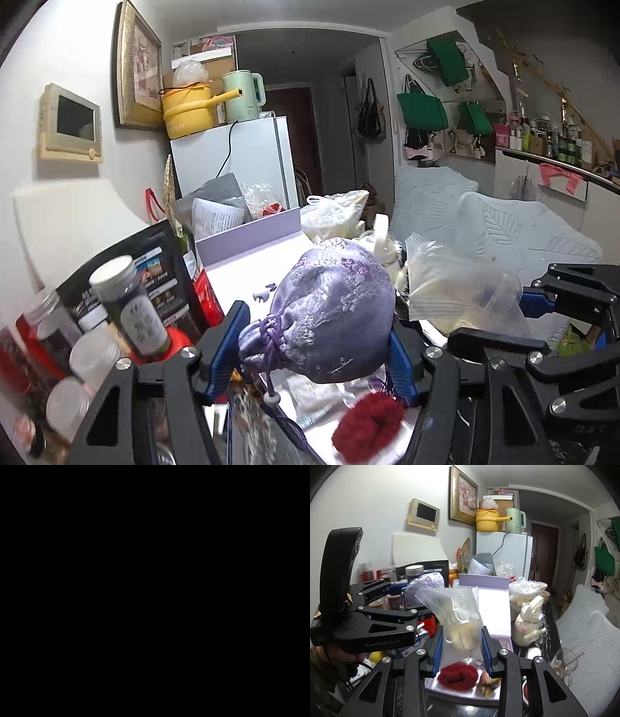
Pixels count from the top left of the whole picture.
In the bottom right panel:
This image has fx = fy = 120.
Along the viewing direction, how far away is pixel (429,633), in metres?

Somewhere near 0.428 m.

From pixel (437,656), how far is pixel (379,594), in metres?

That's roughly 0.135 m.

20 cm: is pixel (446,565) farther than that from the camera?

yes

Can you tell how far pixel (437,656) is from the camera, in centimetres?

The camera is 7.4 cm from pixel (437,656).

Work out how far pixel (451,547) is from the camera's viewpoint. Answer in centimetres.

Pixel (451,547) sits about 82.6 cm away.

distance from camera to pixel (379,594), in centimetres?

It's 14.4 cm away.

